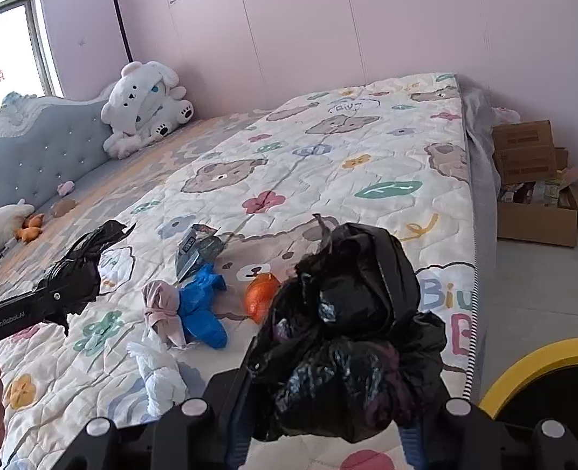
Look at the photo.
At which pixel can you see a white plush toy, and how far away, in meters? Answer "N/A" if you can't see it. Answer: (145, 109), 1.956 m
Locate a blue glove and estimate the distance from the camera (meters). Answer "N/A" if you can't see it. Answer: (204, 306), 0.360 m
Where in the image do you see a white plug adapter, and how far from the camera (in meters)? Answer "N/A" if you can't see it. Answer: N/A
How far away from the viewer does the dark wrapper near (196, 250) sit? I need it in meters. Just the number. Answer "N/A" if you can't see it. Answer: 0.437
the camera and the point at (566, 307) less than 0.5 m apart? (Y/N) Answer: N
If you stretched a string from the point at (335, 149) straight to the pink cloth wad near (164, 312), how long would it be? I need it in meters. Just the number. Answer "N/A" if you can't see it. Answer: 0.586
